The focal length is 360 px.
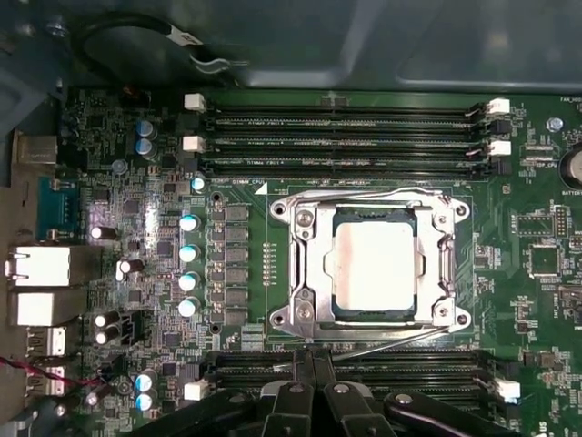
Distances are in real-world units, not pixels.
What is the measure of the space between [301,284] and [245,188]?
0.06 metres

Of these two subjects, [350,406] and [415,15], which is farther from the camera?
[415,15]

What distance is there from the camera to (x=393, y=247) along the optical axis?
7.08 inches

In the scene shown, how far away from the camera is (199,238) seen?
0.18m

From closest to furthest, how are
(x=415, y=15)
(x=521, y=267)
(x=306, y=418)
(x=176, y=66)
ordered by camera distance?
(x=306, y=418), (x=415, y=15), (x=176, y=66), (x=521, y=267)

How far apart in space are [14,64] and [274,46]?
0.314 ft

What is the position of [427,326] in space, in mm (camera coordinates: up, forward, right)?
(-52, 183, 70)

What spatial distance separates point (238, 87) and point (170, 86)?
3.6 cm

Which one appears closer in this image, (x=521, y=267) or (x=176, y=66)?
(x=176, y=66)

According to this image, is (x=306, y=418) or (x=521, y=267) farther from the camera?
(x=521, y=267)

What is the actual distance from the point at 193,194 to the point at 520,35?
6.31 inches

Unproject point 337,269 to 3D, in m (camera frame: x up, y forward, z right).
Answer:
(-0.023, 0.180, 0.024)

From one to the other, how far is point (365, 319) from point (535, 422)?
0.10 meters

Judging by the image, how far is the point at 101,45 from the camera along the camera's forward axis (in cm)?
14.5

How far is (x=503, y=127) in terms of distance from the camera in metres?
0.17

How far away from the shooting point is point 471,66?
0.17 m

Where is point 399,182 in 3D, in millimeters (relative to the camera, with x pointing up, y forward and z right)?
(21, 188, 57)

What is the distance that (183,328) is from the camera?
0.18 metres

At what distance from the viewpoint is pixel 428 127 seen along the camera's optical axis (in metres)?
0.19

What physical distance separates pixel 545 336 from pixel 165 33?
9.17 inches

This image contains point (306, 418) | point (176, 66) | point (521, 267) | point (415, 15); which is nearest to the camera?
point (306, 418)

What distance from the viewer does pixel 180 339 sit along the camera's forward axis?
183 millimetres

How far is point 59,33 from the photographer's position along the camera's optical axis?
0.440 ft
